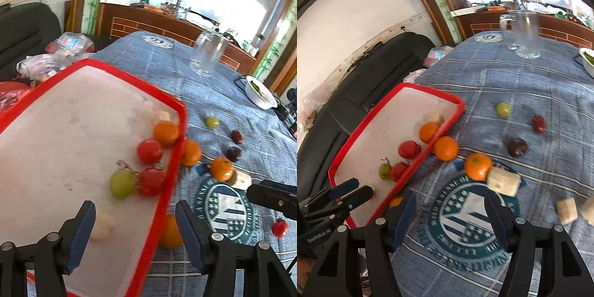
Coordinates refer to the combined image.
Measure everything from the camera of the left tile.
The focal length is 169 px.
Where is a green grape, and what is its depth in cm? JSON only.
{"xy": [122, 184], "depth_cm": 16.1}
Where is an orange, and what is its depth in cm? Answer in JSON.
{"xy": [171, 231], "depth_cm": 14.8}
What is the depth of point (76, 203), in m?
0.15
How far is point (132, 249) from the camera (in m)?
0.14
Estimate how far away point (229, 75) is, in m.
0.54
